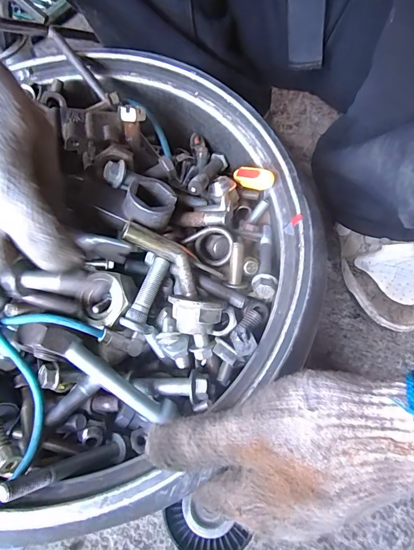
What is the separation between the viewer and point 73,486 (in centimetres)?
21.1

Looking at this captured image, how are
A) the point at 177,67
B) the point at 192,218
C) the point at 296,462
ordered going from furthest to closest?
the point at 177,67
the point at 192,218
the point at 296,462

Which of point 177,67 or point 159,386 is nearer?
point 159,386

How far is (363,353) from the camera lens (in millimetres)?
406

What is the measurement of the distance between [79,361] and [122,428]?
0.230 feet

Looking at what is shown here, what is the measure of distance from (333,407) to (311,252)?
0.355ft

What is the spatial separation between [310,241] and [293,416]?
0.399 ft

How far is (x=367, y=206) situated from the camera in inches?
14.64

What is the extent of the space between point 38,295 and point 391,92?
0.28 m

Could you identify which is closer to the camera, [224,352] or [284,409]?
[284,409]

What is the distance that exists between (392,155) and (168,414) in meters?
0.23

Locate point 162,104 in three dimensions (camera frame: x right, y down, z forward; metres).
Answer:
(-0.042, -0.161, 0.350)

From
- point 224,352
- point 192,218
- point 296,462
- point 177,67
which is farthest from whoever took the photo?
point 177,67

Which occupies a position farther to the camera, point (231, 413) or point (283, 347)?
point (283, 347)

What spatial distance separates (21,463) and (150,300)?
0.391 feet

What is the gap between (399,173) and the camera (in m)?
0.27

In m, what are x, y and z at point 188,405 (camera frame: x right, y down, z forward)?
(-0.013, 0.094, 0.267)

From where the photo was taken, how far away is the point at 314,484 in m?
0.17

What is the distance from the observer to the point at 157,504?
0.20 meters

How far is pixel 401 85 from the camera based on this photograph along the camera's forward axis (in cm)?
24.0

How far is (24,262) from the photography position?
0.23 metres

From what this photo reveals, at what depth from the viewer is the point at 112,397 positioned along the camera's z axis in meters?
0.25

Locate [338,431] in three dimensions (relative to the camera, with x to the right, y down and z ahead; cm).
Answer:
(6.1, 7.3, 17.3)
